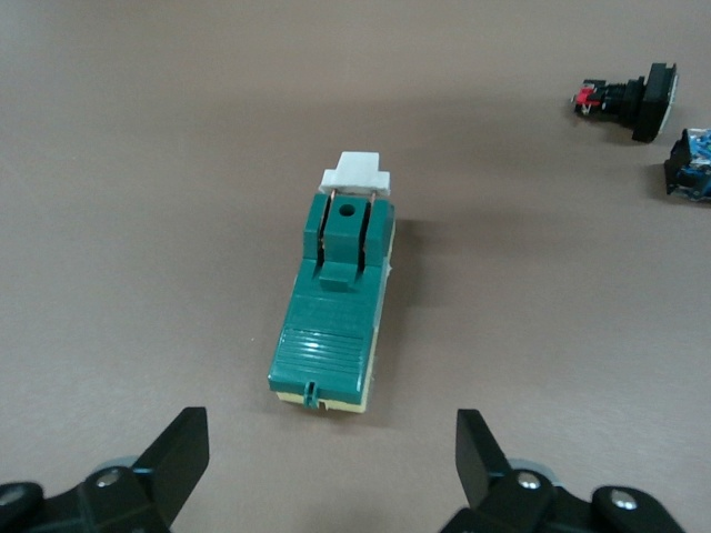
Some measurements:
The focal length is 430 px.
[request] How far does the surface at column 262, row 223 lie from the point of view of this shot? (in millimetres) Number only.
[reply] 288
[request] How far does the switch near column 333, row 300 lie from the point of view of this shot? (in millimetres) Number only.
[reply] 216
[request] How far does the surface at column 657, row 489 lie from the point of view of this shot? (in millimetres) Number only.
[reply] 188
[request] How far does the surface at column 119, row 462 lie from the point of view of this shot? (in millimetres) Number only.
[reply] 199
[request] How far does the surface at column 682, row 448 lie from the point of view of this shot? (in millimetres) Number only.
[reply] 197
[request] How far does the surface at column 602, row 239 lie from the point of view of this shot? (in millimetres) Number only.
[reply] 267
